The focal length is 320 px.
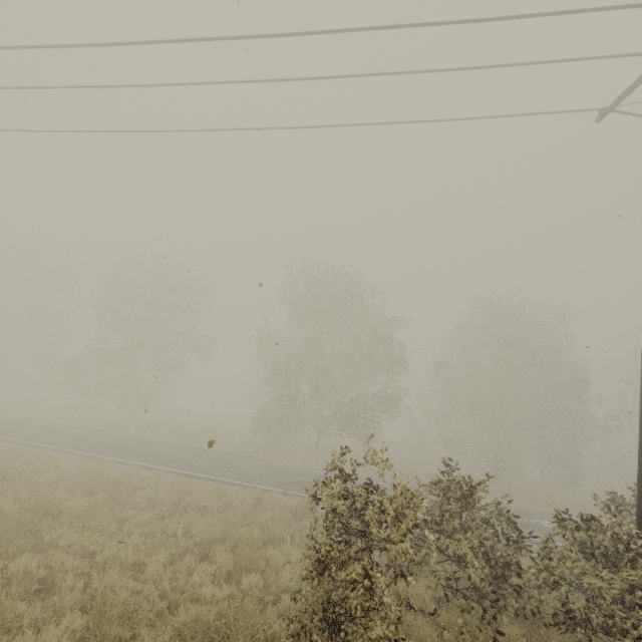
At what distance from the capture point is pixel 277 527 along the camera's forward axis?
8.52 m

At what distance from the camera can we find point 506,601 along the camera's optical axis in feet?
21.2

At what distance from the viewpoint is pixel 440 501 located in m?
6.10

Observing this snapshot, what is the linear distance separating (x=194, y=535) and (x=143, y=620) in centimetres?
328

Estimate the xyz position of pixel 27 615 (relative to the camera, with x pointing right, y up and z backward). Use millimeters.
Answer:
(-4217, -4231, -4613)

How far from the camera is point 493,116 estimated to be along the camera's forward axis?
8.62 meters

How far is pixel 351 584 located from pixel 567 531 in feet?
16.0

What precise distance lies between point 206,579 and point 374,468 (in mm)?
17775

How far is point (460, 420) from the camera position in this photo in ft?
111

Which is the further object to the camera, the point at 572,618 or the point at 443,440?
the point at 443,440

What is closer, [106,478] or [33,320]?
[106,478]

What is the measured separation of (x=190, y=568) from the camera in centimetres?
655

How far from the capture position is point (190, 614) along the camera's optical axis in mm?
4629

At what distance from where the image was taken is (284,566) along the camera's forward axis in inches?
288

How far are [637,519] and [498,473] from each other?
70.7ft

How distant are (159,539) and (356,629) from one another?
17.3 feet

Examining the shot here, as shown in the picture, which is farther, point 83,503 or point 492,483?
point 492,483

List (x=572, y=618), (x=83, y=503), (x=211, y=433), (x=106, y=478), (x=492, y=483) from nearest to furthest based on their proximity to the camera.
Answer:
1. (x=572, y=618)
2. (x=83, y=503)
3. (x=106, y=478)
4. (x=492, y=483)
5. (x=211, y=433)

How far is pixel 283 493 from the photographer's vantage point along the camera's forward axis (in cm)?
1320

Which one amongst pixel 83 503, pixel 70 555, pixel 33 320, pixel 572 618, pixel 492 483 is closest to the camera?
pixel 572 618

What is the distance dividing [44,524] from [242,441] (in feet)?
66.4
